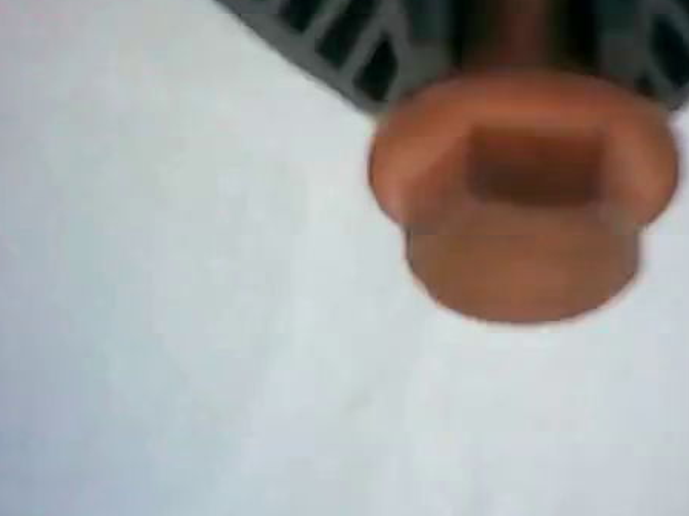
Prompt: I'd like to know the distance between pixel (556, 469) and pixel (554, 340). I need it in centimetres.
Response: 4.7

Prompt: Distance of pixel (636, 513) from the lens in centimetres?
Response: 22.1

Prompt: Straight-line distance, pixel (186, 151) to pixel (596, 409) in centimetres?
Response: 13.5

